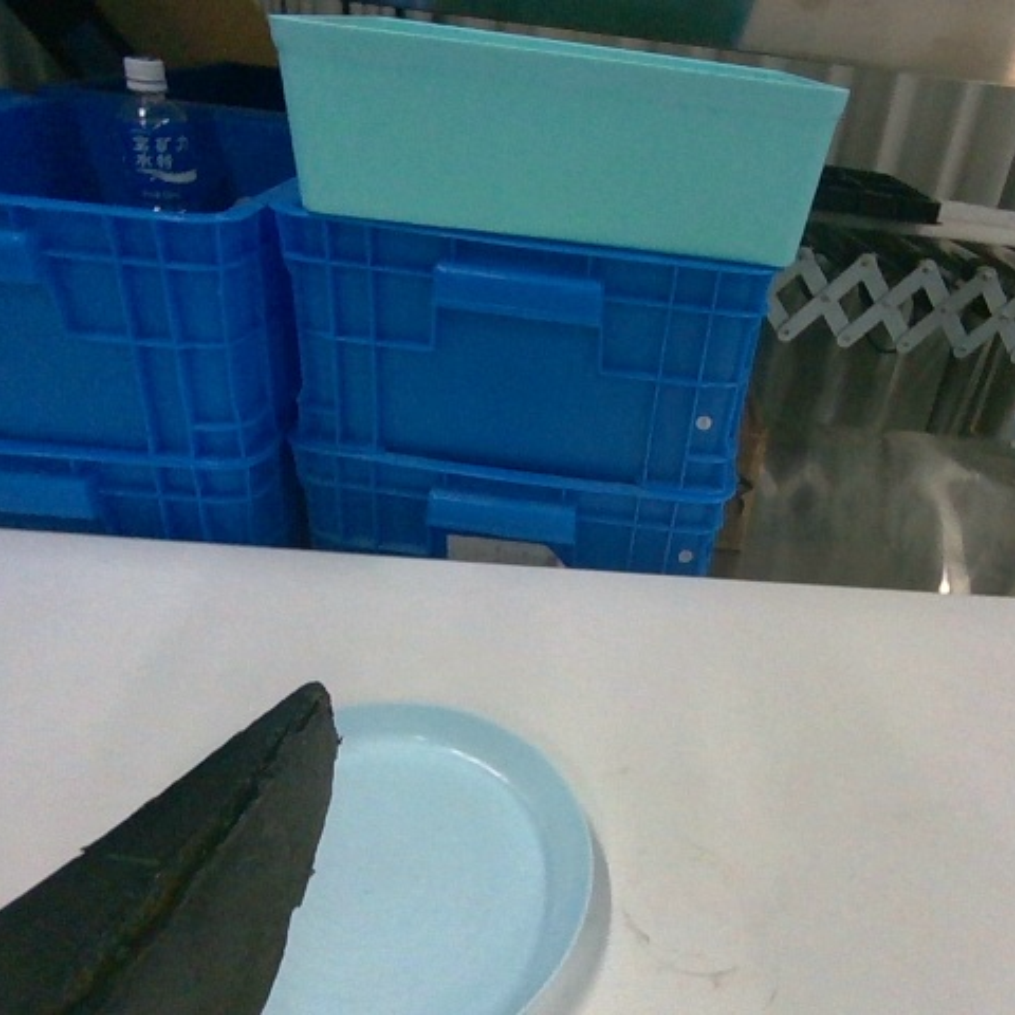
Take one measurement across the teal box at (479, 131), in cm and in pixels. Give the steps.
Real size ≈ 29.8 cm
Endpoints: (288, 108), (819, 174)
Size in pixels = √((819 - 288)² + (174 - 108)²) = 535 px
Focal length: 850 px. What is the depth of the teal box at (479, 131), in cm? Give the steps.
Depth = focal length · real size / size in pixels = 850 · 29.8 / 535 = 47.3 cm
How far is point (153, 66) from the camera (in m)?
0.723
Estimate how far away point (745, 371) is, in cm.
56.3
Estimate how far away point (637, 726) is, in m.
0.458
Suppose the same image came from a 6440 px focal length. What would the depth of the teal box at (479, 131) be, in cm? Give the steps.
Depth = focal length · real size / size in pixels = 6440 · 29.8 / 535 = 358.7 cm
